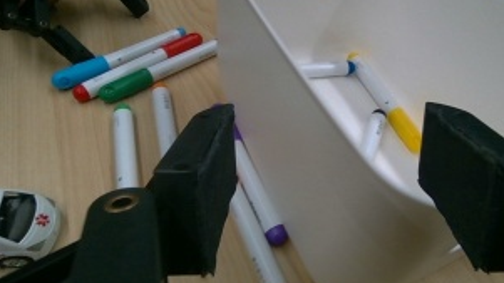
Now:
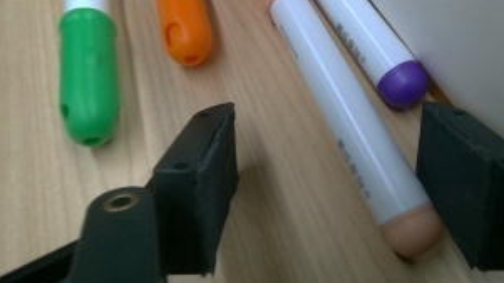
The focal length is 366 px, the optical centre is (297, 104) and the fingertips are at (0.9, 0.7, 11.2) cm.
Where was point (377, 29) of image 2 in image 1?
[267, 205]
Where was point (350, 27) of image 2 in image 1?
[256, 203]
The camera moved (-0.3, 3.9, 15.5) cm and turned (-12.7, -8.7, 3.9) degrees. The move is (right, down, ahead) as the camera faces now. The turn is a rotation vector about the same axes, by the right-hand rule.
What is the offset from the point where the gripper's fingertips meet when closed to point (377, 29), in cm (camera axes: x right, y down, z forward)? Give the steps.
In image 1: (267, 205)
Lens distortion: small
Corrected for the turn = (267, 205) rotated by (12.7, 8.7, -3.9) degrees = (327, 121)
Parallax in y = 121 − 29 = 92 px
Pixels from centre = 121 − 104 = 17 px
Depth = (focal length × move down − pixels from centre × move ahead) / parallax = (366 × 3.9 − 17 × 15.5) / 92 = (1427.4 − 263.5) / 92 = 1163.9 / 92 = 12.7 cm
Right of the camera = (x − centre x) × depth / focal length = (377 − 297) × 12.7 / 366 = 2.8 cm
Down from the camera = (y − centre y) × depth / focal length = (29 − 104) × 12.7 / 366 = -2.6 cm
From the fingertips = (right, down, depth) − fingertips = (2.8, -2.6, 12.7) − (0.9, 0.7, 11.2) = (1.9, -3.3, 1.5) cm
Would the fingertips close on that exact spot? no
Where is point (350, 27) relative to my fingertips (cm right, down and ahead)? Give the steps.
In image 1: (256, 203)
Lens distortion: small
Corrected for the turn = (256, 203) rotated by (12.7, 8.7, -3.9) degrees = (316, 120)
Parallax in y = 120 − 27 = 93 px
Pixels from centre = 120 − 104 = 16 px
Depth = (focal length × move down − pixels from centre × move ahead) / parallax = (366 × 3.9 − 16 × 15.5) / 93 = (1427.4 − 248) / 93 = 1179.4 / 93 = 12.7 cm
Right of the camera = (x − centre x) × depth / focal length = (350 − 297) × 12.7 / 366 = 1.8 cm
Down from the camera = (y − centre y) × depth / focal length = (27 − 104) × 12.7 / 366 = -2.7 cm
From the fingertips = (right, down, depth) − fingertips = (1.8, -2.7, 12.7) − (0.9, 0.7, 11.2) = (0.9, -3.4, 1.5) cm
Would the fingertips close on that exact spot? no
